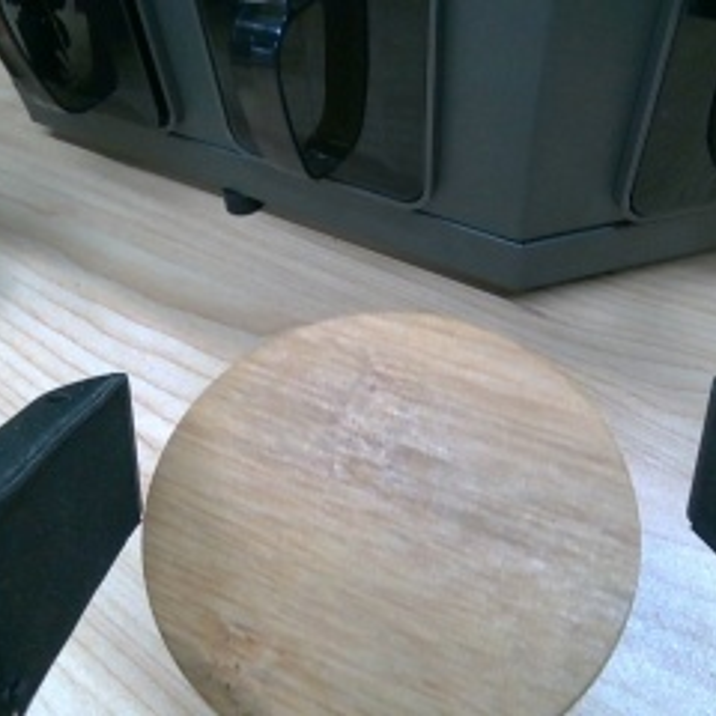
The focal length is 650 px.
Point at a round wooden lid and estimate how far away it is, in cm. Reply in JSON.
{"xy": [392, 520], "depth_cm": 8.8}
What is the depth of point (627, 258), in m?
0.219
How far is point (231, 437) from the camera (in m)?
0.098
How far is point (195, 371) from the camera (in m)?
0.219
